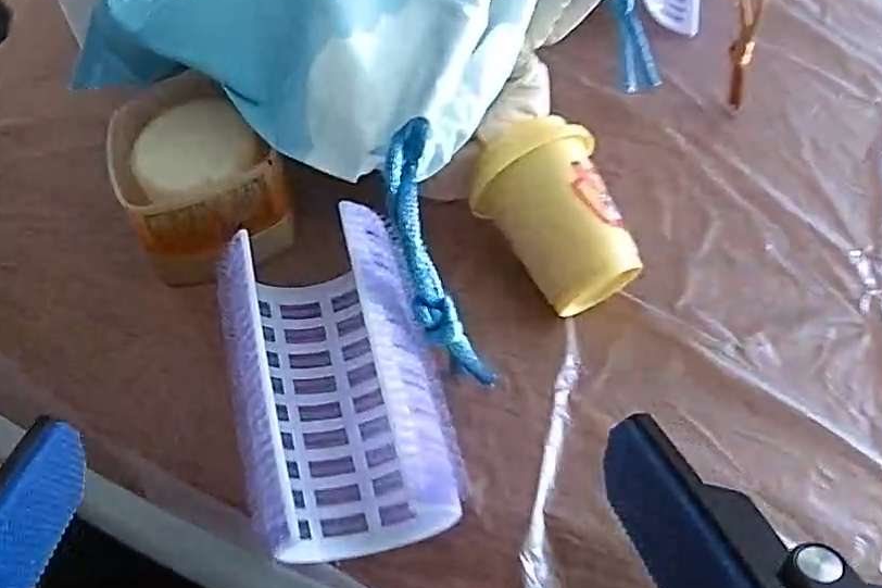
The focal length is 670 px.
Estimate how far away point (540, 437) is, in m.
0.148
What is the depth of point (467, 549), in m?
0.136
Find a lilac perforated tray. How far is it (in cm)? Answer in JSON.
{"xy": [327, 397], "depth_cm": 14.1}
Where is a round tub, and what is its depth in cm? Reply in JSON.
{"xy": [196, 179], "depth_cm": 16.3}
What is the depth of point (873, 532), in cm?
11.9
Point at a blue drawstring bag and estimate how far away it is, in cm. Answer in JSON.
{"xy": [315, 13], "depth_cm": 15.1}
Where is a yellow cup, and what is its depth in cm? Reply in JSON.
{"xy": [553, 210], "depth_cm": 15.3}
